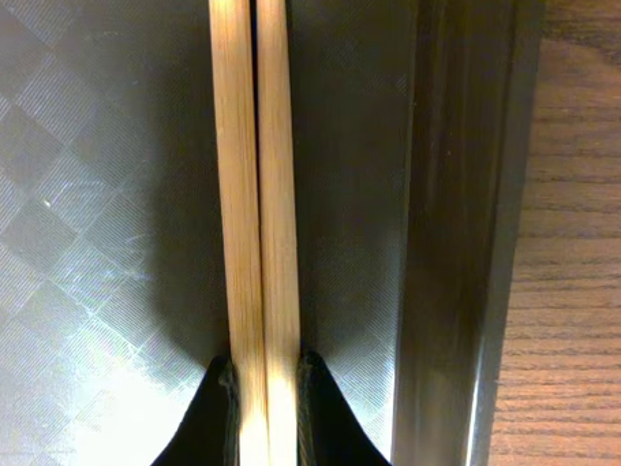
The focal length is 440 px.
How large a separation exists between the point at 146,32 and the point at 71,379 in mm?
77

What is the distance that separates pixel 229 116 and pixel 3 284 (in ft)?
0.202

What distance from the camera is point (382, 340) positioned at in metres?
0.100

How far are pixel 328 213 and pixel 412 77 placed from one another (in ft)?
0.100

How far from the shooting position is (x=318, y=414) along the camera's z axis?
2.78 inches

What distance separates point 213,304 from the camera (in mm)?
94

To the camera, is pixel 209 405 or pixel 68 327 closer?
pixel 209 405

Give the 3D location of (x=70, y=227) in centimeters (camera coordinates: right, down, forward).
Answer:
(-5.0, -0.1, 8.7)

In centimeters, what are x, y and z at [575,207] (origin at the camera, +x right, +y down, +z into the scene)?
(5.5, -0.5, 9.7)

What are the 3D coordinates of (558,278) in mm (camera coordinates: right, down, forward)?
(54, 10, 101)

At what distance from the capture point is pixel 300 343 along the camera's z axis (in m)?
0.098

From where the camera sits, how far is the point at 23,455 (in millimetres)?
102

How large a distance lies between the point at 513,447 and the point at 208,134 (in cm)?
10.4

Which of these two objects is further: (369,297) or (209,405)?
(369,297)

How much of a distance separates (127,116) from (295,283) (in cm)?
4.6

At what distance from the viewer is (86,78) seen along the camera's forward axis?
80 mm

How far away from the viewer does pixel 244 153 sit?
0.082 metres

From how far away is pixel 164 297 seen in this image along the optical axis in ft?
0.305

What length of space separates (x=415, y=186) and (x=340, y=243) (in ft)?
0.061

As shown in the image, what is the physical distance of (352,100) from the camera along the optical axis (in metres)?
0.085
